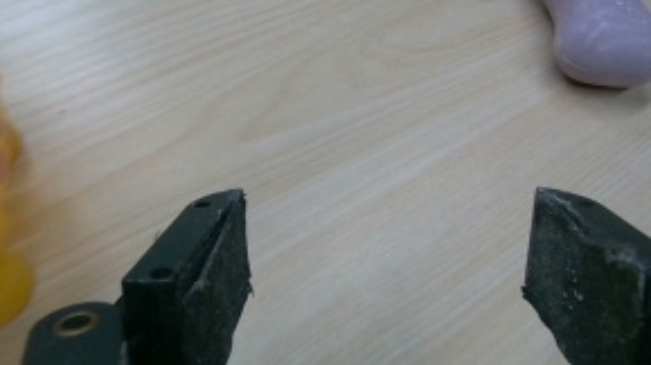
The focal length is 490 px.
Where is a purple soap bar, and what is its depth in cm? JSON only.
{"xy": [611, 52], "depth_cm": 21.2}
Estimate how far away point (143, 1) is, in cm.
23.8
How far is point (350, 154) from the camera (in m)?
0.20
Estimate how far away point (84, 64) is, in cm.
21.0
